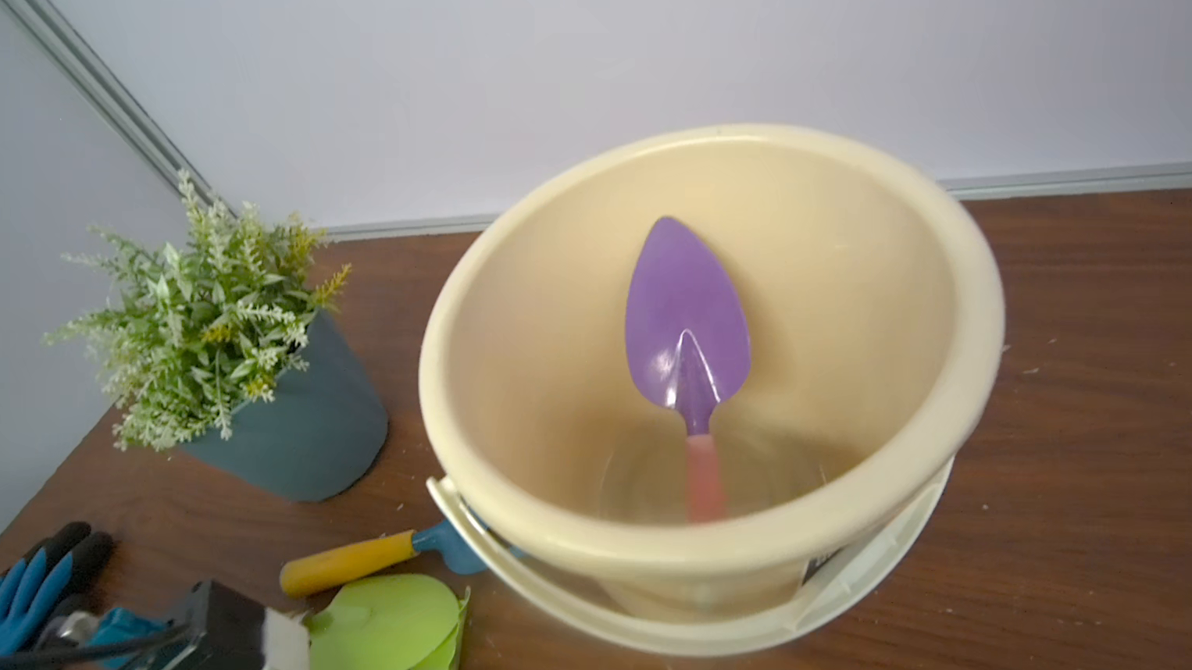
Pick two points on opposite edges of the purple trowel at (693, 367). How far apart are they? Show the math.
Real size ≈ 6.6 cm
Edge pixels: (632, 378), (750, 358)
Apparent size = √((750 − 632)² + (378 − 358)²) = 120 px
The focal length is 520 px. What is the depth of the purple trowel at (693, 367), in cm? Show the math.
Depth = focal length × real size ÷ apparent size = 520 × 6.6 ÷ 120 = 28.6 cm
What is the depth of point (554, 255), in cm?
28.9
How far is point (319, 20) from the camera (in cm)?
49.6
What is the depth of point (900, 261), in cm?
21.0
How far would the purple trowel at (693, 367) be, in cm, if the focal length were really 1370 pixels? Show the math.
Depth = focal length × real size ÷ apparent size = 1370 × 6.6 ÷ 120 = 75.3 cm
